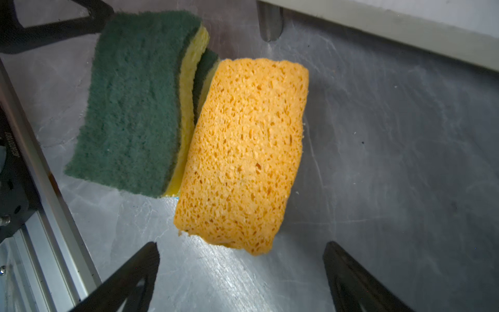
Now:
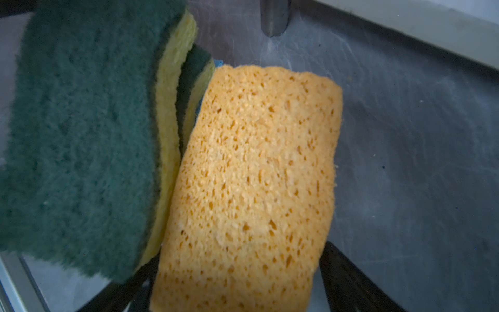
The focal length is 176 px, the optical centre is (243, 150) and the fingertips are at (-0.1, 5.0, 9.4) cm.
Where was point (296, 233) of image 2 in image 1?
[275, 171]
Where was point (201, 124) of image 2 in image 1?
[209, 100]
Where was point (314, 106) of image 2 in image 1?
[288, 83]
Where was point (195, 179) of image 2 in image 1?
[205, 137]
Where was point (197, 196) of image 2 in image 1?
[206, 148]
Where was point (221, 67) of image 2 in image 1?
[223, 61]
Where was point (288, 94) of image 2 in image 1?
[270, 77]
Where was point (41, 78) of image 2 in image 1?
[107, 72]
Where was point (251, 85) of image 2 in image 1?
[245, 72]
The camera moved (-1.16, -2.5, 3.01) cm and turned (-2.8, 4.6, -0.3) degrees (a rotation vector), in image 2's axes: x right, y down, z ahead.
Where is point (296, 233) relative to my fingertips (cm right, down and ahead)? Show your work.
Same point in image 1: (275, 171)
Lens distortion: small
With the camera's turn undone = (275, 171) rotated by (2.8, -4.6, 0.3) degrees = (260, 162)
Shift in y = 162 − 233 = -71 px
Pixels from centre = 162 − 150 = 12 px
Depth = (focal length × move down − pixels from centre × move ahead) ÷ shift = (176 × (-2.5) − 12 × 3.01) ÷ (-71) = (-440 − 36.12) ÷ (-71) = -476.12 ÷ (-71) = 6.7 cm
Right of the camera ≈ 2.0 cm
Down from the camera ≈ 3.0 cm
Offset = (right, down, depth) − fingertips = (2.0, 3.0, 6.7) − (-0.1, 5.0, 9.4) = (2.1, -2.0, -2.7) cm
Between the fingers? no
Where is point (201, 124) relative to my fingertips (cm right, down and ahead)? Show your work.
Same point in image 1: (209, 100)
Lens distortion: small, but non-square pixels can throw off triangulation
Depth by eye ≈ 8.0 cm
Right of the camera = (x − centre x) × depth ÷ focal length = (201 − 243) × 8.0 ÷ 176 = -1.9 cm
Down from the camera = (y − centre y) × depth ÷ focal length = (124 − 150) × 8.0 ÷ 176 = -1.2 cm
Offset = (right, down, depth) − fingertips = (-1.9, -1.2, 8.0) − (-0.1, 5.0, 9.4) = (-1.8, -6.2, -1.4) cm
Between the fingers? no
